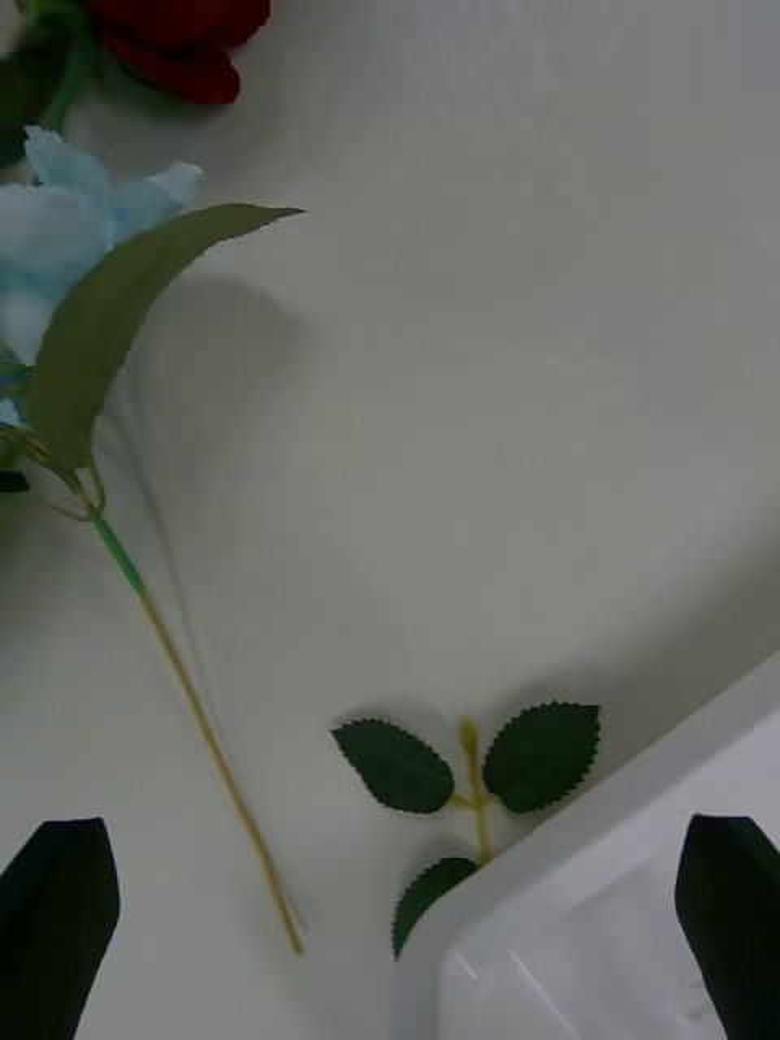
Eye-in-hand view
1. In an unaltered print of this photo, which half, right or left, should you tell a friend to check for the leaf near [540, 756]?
Right.
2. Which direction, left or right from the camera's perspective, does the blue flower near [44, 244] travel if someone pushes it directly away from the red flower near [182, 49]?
Left.
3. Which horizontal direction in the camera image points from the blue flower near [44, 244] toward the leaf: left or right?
Right.
